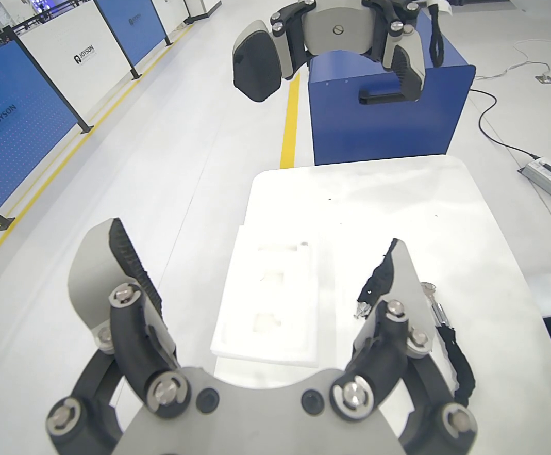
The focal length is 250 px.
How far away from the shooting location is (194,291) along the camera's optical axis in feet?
4.123

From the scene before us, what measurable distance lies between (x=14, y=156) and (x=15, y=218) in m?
0.599

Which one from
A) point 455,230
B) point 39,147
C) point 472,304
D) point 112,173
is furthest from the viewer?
point 39,147

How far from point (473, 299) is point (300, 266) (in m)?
0.332

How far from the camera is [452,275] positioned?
50.1cm

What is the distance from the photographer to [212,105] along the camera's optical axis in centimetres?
256.0

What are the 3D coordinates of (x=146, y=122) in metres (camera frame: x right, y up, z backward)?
(-1.470, 1.201, -2.688)

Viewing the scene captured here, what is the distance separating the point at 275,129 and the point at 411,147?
4.820 feet

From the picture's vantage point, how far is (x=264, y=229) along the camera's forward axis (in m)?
0.617

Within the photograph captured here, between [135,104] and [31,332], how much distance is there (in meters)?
2.901

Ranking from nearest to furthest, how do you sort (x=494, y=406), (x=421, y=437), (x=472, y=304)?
(x=421, y=437) → (x=494, y=406) → (x=472, y=304)

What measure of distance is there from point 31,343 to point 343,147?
1902 mm

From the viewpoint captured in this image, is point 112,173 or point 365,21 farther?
point 112,173

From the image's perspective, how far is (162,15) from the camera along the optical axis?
4.321 m

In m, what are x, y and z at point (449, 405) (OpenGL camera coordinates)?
(0.048, -0.049, -0.066)

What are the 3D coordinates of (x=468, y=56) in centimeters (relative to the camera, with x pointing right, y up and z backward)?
(178.5, 157.7, -221.0)

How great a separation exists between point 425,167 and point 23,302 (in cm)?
229.6

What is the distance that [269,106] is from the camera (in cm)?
229.8

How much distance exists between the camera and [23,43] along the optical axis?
7.071 feet

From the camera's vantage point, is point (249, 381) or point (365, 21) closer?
point (365, 21)

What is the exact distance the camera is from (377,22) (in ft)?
0.593

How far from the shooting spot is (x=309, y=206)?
684 millimetres
